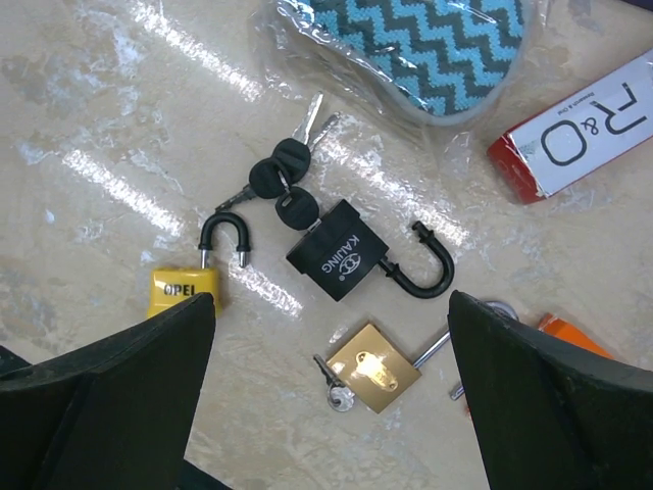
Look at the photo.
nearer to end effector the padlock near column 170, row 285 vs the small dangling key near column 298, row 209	small dangling key
